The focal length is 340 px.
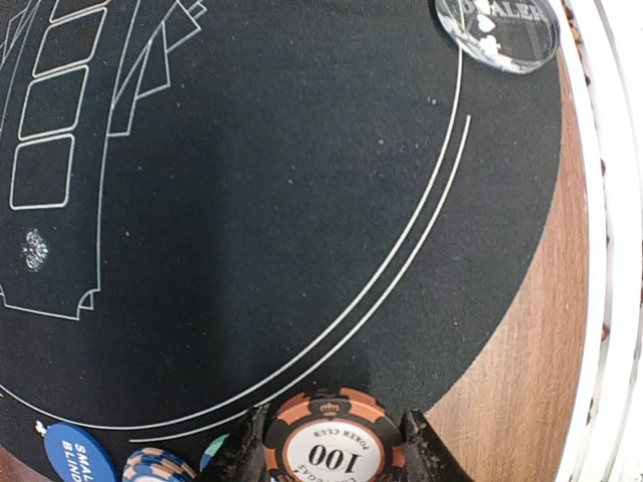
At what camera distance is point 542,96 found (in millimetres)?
117

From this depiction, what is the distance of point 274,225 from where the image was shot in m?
0.118

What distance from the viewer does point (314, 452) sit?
80 millimetres

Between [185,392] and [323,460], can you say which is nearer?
[323,460]

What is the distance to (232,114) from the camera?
117 mm

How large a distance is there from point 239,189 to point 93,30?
0.122m

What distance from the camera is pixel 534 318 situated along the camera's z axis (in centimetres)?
12.2

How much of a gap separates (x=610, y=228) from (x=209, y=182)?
175 millimetres

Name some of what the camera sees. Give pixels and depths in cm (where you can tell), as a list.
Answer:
- clear dealer button (497, 30)
- round black mat (252, 201): 11.7 cm
- blue small blind disc (73, 457): 11.6 cm
- blue-and-orange chip (156, 467): 11.1 cm

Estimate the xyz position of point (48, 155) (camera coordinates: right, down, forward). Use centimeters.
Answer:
(-13.2, -4.5, 11.6)

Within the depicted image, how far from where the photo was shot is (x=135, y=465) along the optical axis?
0.365ft

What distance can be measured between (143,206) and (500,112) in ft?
0.481

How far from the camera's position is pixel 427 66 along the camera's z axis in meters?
0.116

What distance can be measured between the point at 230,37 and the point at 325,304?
11.3 centimetres

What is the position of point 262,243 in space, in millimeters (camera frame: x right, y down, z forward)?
(-24, -3, 118)

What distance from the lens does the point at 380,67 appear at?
116 mm
